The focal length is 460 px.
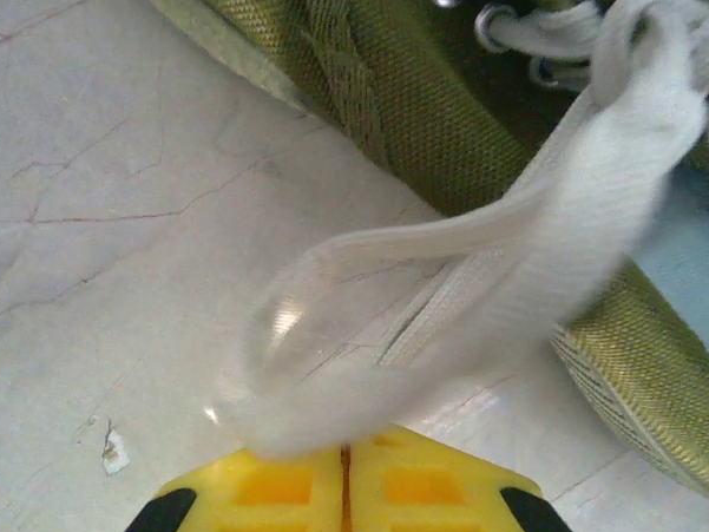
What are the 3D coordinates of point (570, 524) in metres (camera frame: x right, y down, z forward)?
(0.060, 0.072, 0.130)

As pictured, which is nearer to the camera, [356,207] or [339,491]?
[339,491]

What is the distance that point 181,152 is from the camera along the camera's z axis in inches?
4.16

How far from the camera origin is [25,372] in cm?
9.5

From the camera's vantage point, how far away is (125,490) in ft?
0.327

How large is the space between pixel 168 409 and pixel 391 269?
2.44 inches

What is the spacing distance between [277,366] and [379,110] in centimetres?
6.5

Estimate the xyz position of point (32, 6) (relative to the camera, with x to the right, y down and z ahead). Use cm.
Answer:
(-7.0, -5.7, 9.8)

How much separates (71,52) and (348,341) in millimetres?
91

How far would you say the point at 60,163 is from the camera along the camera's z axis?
0.323ft

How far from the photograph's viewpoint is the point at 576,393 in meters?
0.132

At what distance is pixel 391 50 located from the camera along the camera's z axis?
0.068m

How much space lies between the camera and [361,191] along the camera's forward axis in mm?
117

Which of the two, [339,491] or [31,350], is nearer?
[339,491]

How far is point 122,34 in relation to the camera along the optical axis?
103 millimetres

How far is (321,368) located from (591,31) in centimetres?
8.7
